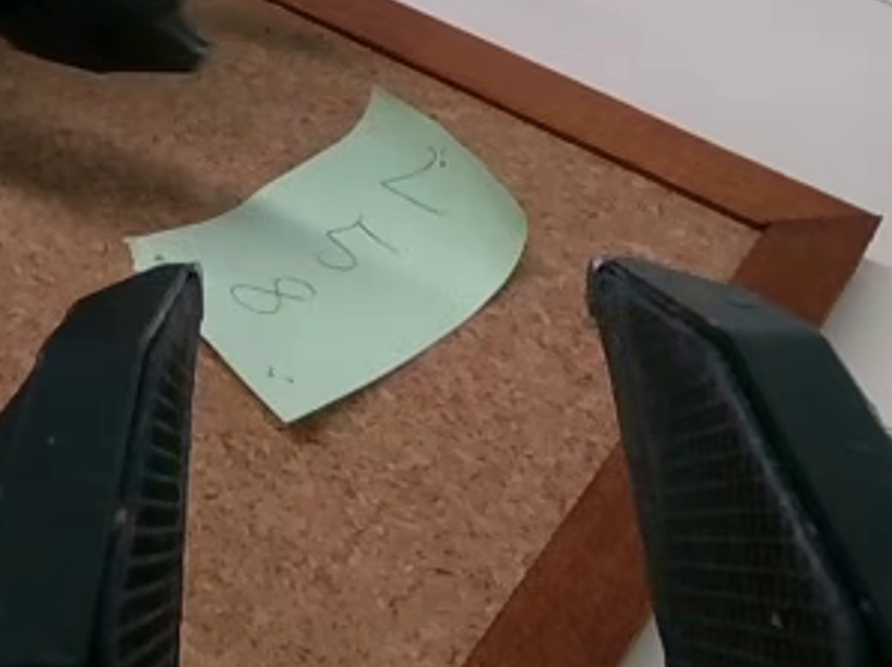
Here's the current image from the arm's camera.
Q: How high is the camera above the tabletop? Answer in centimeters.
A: 18.0 centimetres
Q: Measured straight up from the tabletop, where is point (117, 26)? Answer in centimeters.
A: 5.4 centimetres
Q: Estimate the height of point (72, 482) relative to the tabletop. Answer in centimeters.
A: 12.1 centimetres
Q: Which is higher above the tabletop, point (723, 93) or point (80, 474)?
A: point (80, 474)
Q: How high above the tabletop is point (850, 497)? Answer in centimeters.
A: 12.3 centimetres
